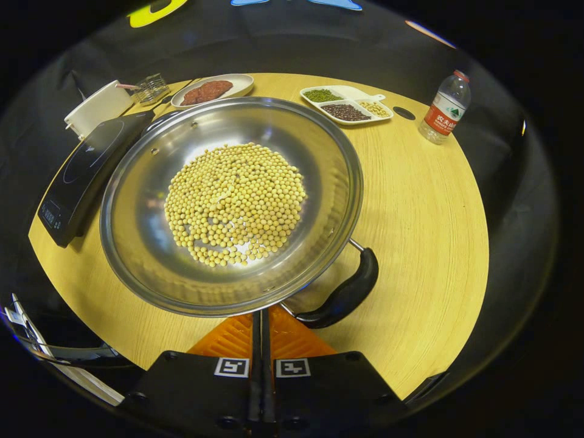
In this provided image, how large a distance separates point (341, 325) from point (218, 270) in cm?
13.5

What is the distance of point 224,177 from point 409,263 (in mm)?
240

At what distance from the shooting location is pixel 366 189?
233mm

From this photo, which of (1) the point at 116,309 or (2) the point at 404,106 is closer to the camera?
(1) the point at 116,309

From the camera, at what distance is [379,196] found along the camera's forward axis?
0.228m

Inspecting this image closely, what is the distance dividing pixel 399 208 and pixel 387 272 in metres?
0.092

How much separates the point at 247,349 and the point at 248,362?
2.0cm

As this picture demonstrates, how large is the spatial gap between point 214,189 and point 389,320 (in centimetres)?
25.2

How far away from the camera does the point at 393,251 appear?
0.196m

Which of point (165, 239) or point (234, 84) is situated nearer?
point (165, 239)

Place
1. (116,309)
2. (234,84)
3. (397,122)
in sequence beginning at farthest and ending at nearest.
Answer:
(234,84), (397,122), (116,309)

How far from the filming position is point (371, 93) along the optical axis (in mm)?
364

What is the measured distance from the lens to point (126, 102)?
365mm

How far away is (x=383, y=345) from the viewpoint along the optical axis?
148mm

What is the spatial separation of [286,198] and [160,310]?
0.205 m

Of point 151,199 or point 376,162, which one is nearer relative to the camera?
point 151,199

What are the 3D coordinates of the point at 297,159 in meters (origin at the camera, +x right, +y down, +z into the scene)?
(0.007, -0.076, 0.209)

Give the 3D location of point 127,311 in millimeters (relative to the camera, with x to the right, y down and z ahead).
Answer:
(-204, 136, 155)

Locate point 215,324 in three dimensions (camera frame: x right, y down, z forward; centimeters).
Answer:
(-7.4, 12.3, 16.1)

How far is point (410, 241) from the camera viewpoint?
0.659 ft

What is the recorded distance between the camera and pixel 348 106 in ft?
1.012

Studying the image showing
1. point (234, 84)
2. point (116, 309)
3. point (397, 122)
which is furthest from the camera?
point (234, 84)

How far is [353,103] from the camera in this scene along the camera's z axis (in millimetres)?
310
